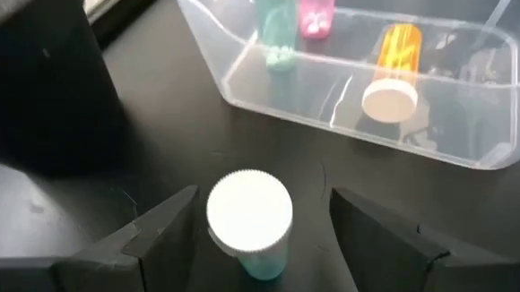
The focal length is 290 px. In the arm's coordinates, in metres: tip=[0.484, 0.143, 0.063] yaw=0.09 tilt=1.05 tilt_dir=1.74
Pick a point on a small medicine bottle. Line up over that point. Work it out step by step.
Small medicine bottle: at (249, 214)
Spot straight below the gripper: (266, 198)
Error right in the image: about -0.005 m
Error up in the image: about -0.014 m
Image right, in the arm's axes = (cos(yaw), sin(yaw)) = (cos(0.09), sin(0.09)) = (0.996, 0.090)
Image up, in the arm's axes = (-sin(yaw), cos(yaw)) = (-0.090, 0.996)
Move = error right * image right + error up * image up = -0.005 * (0.996, 0.090) + (-0.014) * (-0.090, 0.996) = (-0.004, -0.014) m
Target = tip + move = (0.484, 0.143) + (-0.004, -0.014) = (0.480, 0.129) m
Length of the move = sqrt((-0.004)^2 + (-0.014)^2) = 0.015 m
Lined up to begin with (within 0.02 m)? 0.015 < 0.02, so yes
